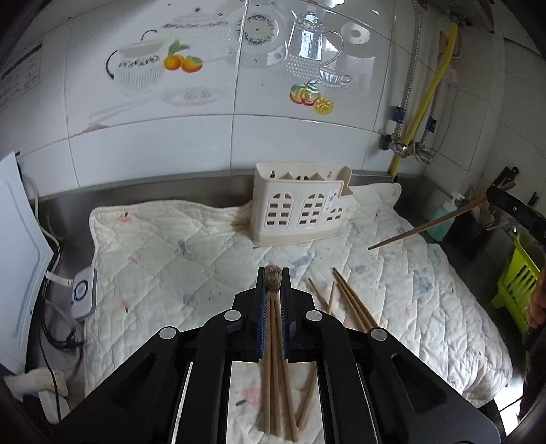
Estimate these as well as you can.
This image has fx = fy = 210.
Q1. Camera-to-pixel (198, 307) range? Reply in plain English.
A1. Along the camera's viewing axis, pixel (198, 307) is 27.1 cm out.

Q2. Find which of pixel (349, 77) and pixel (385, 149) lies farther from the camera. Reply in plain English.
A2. As for pixel (349, 77) and pixel (385, 149), the farther away is pixel (385, 149).

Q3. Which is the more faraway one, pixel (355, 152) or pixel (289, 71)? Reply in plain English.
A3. As for pixel (355, 152) and pixel (289, 71), the farther away is pixel (355, 152).

